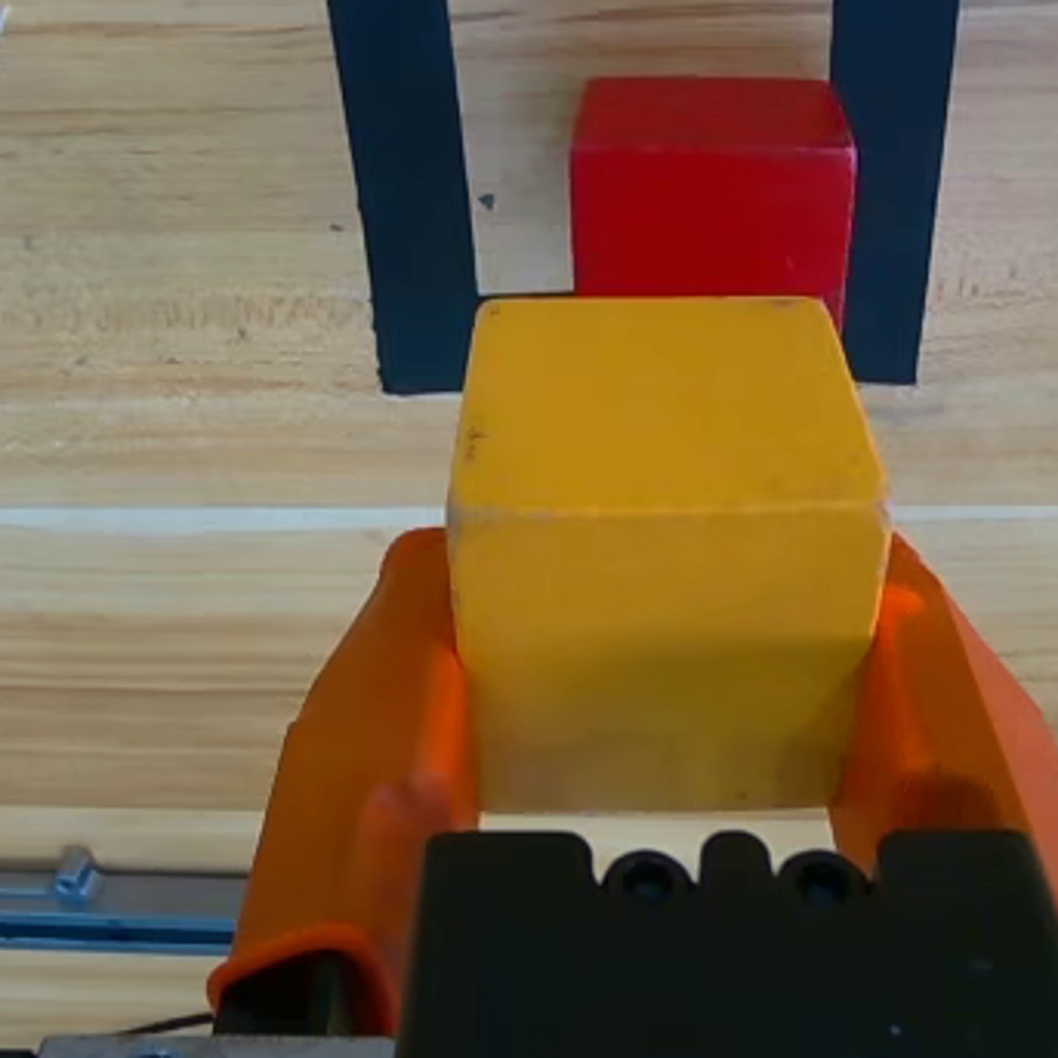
Q: Would the lens need a shorter focus distance for the yellow cube at (670, 482) than for the red cube at (710, 183)?
A: yes
Q: If the robot shifts sideways to the camera's right, does it go away from or toward the red cube at (710, 183)?
A: toward
